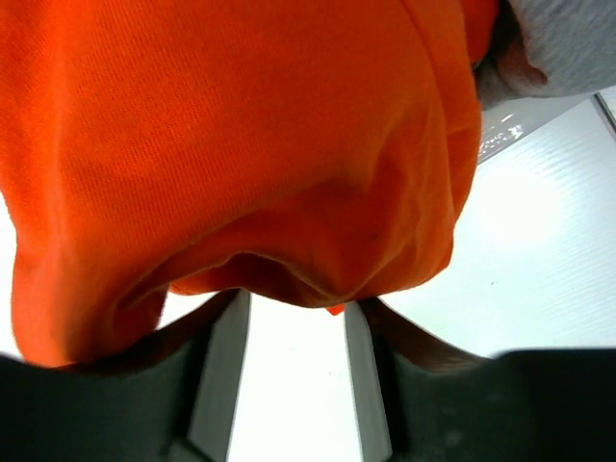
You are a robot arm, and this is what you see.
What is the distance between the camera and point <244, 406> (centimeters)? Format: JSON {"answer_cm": 42.5}
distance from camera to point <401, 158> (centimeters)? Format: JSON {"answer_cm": 9.0}
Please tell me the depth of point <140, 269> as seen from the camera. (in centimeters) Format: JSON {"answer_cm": 6.9}
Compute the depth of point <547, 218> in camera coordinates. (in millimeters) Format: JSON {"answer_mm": 261}
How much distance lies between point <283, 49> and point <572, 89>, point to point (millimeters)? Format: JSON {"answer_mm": 105}
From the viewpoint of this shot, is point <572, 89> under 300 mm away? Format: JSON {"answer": true}
